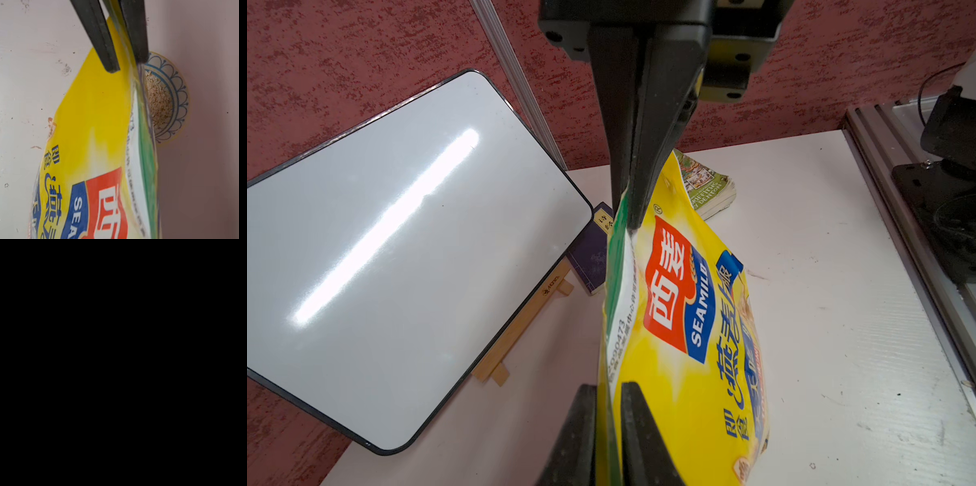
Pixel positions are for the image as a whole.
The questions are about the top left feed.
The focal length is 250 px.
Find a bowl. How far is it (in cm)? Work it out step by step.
Pixel: (181, 94)
Endpoints: (157, 53), (176, 134)
Apparent size = √((176 - 157)² + (134 - 53)²) = 83 px
Actual size ≈ 10.4 cm
Distance = focal length · actual size / apparent size = 250 · 10.4 / 83 = 31.3 cm
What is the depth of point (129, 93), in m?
0.118
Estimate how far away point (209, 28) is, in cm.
44.3
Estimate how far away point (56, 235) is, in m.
0.156
